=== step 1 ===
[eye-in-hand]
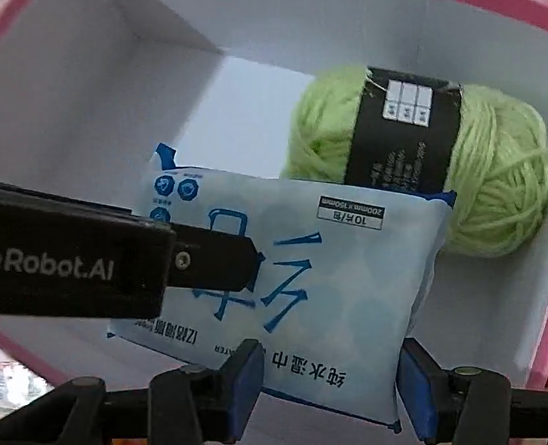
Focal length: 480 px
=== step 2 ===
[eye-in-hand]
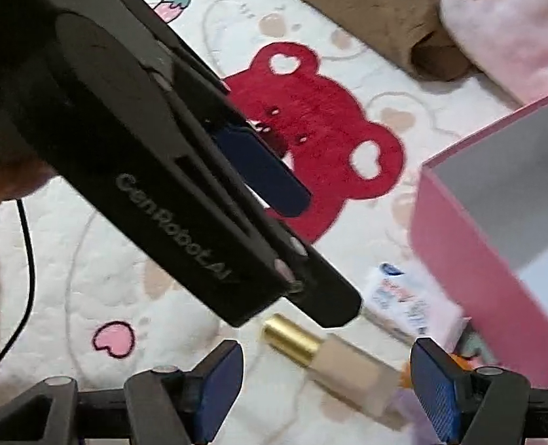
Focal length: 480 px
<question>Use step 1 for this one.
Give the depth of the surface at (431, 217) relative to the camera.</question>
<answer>12.4 cm</answer>
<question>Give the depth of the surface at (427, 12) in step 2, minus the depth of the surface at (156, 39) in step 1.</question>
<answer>14.4 cm</answer>
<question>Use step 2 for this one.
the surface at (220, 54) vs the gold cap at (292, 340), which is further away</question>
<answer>The surface at (220, 54)</answer>
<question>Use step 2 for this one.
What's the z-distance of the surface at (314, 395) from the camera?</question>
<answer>34.7 cm</answer>
